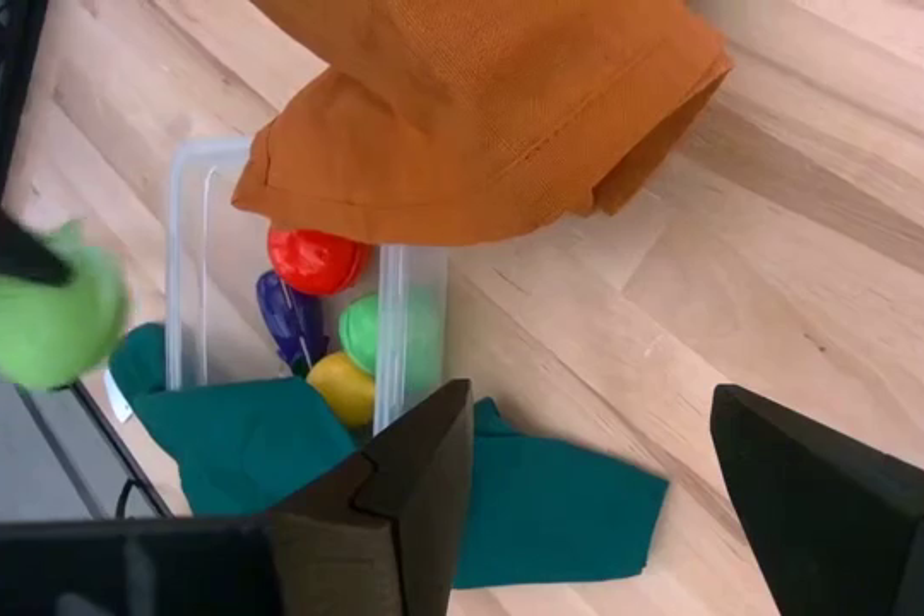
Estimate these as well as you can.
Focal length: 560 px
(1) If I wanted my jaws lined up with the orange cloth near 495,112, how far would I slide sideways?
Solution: Left by 0.7 in.
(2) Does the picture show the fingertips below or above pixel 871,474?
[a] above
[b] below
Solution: [a] above
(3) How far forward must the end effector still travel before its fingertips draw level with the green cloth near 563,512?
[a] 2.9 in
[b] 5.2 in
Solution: [b] 5.2 in
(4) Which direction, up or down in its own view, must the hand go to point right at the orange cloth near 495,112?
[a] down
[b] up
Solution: [b] up
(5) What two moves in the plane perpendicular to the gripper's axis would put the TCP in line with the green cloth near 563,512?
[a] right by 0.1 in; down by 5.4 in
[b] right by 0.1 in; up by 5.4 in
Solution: [a] right by 0.1 in; down by 5.4 in
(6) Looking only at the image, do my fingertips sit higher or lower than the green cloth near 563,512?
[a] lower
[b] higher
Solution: [b] higher
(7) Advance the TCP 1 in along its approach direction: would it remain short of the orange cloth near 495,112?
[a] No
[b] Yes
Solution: [a] No
